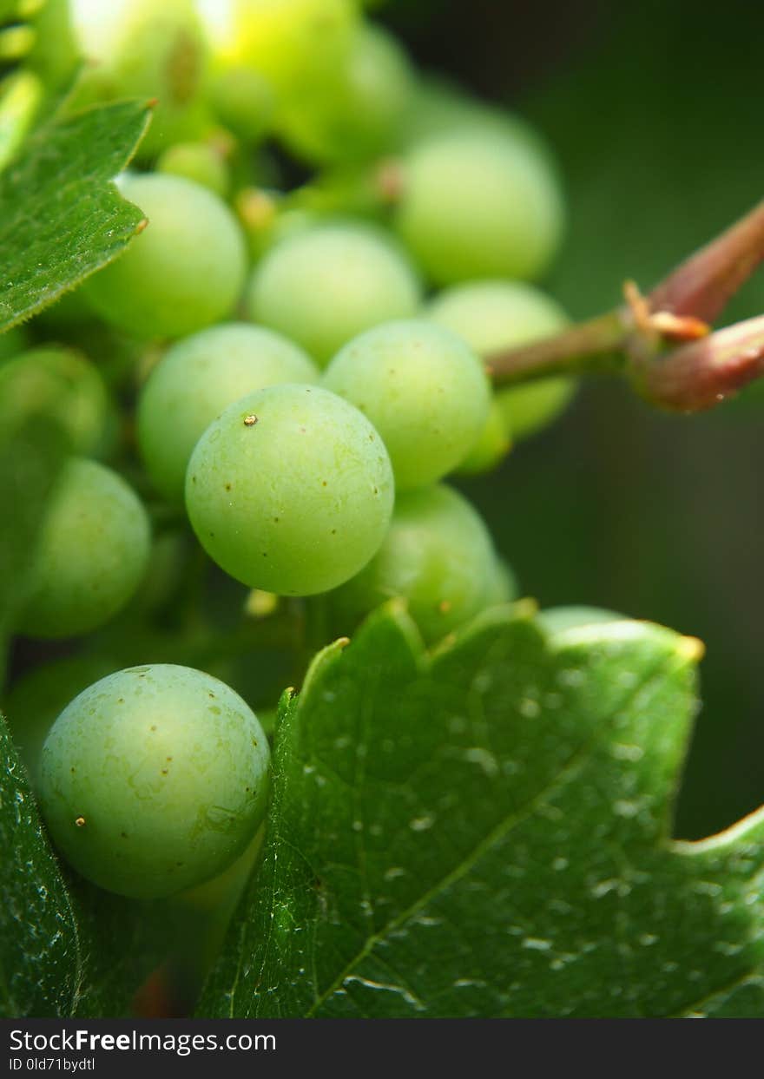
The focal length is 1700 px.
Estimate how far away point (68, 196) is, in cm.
11.0
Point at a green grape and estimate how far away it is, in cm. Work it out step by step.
Pixel: (154, 780)
Edges: (76, 869), (232, 689)
Size in the image = √((232 - 76)² + (869 - 689)²) = 238 px
Physical size ≈ 1.4 cm
Depth = focal length · physical size / size in the image = 1700 · 1.4 / 238 = 10.0 cm
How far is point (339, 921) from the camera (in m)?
0.097
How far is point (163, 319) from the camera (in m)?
0.117
